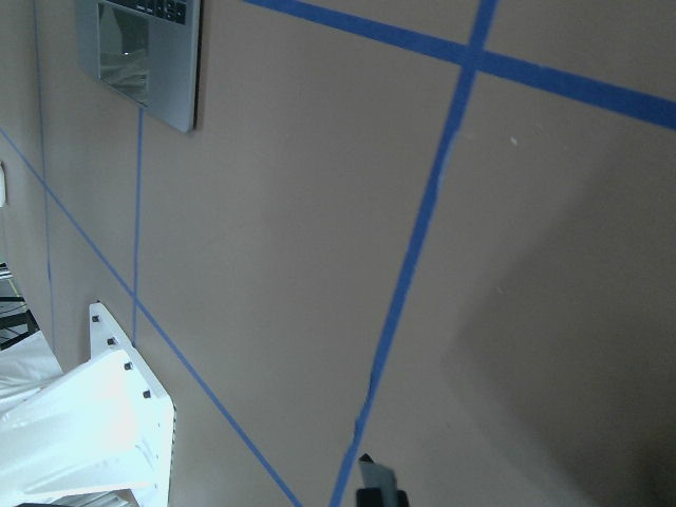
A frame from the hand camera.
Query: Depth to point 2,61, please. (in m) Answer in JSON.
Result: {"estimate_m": 0.965}
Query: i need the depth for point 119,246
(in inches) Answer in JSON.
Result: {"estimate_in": 25.7}
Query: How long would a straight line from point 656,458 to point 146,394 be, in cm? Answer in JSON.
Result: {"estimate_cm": 59.1}
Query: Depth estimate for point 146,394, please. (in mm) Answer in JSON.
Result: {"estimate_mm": 644}
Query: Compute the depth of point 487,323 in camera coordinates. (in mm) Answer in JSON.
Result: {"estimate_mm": 266}
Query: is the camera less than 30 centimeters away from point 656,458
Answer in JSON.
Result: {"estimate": true}
